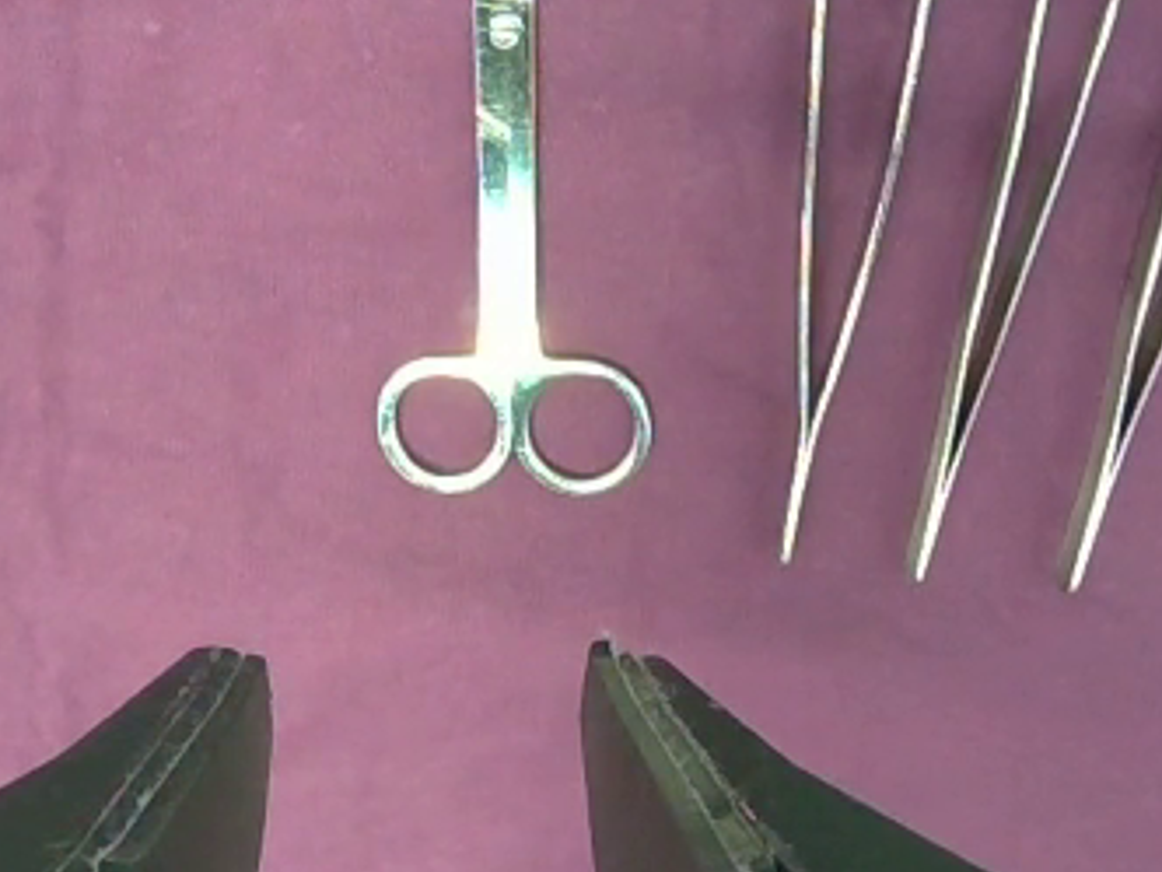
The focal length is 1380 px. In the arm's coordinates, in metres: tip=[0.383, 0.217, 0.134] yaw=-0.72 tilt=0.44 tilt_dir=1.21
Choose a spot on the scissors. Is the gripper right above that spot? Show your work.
Scissors: at (509, 362)
Going straight down, the gripper lands at: (515, 306)
Gap right in the picture ≈ -0.001 m
Gap up in the picture ≈ -0.011 m
Picture right, in the arm's axes = (cos(yaw), sin(yaw)) = (cos(-0.72), sin(-0.72)) = (0.752, -0.659)
Picture up, in the arm's axes = (-sin(yaw), cos(yaw)) = (0.659, 0.752)
Move = gap right · picture right + gap up · picture up = -0.001 · (0.752, -0.659) + (-0.011) · (0.659, 0.752) = (-0.008, -0.008) m
New position = tip + move = (0.383, 0.217) + (-0.008, -0.008) = (0.375, 0.209) m
Distance to move = √((-0.008)² + (-0.008)²) = 0.011 m
Lined up (within 0.02 m)? 0.011 < 0.02, so yes
